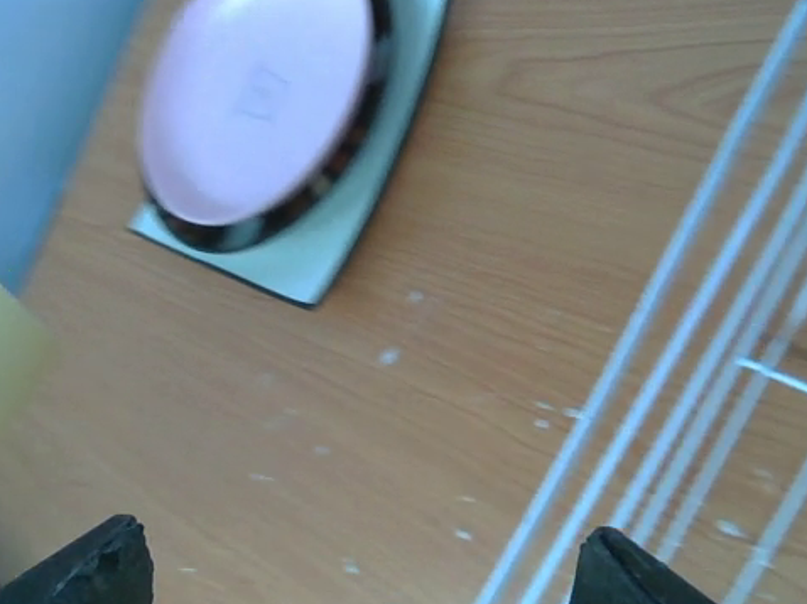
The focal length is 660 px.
Are the gripper's fingertips right or left of the white square plate at pixel (328,252) from this viewpoint? right
Which horizontal direction should the black-rimmed plate at pixel (227,231) be moved so that it is in the centre of the image, not off to one side? right
